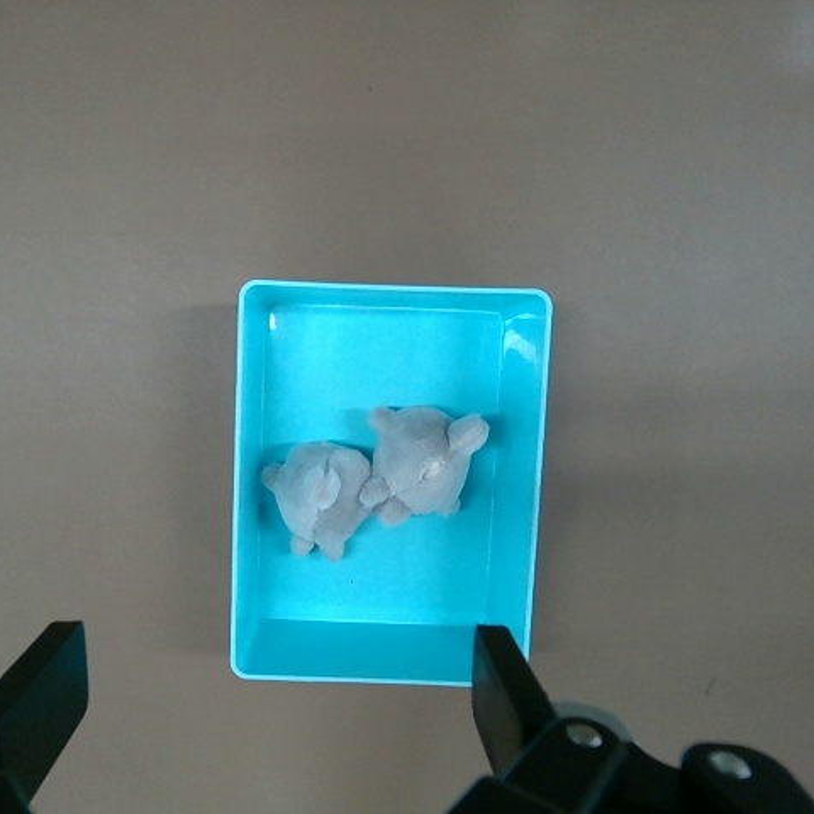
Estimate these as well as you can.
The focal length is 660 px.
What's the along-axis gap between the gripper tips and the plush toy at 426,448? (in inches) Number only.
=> 15.1
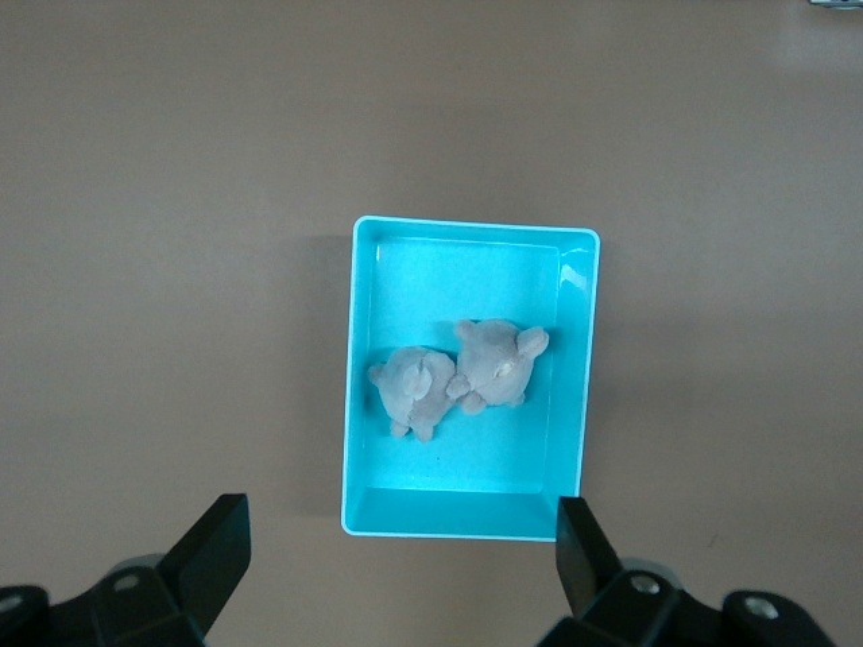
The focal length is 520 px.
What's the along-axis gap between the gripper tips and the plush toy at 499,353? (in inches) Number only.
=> 15.2
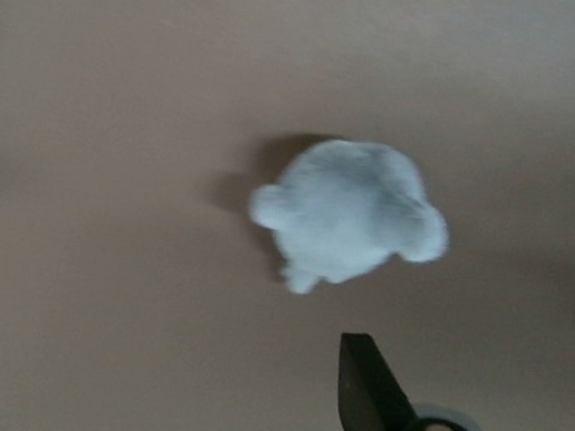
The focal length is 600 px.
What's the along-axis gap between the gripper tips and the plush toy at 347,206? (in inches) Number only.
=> 6.8
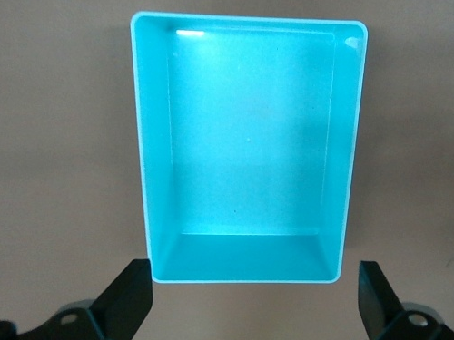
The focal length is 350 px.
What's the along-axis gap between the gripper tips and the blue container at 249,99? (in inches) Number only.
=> 12.8
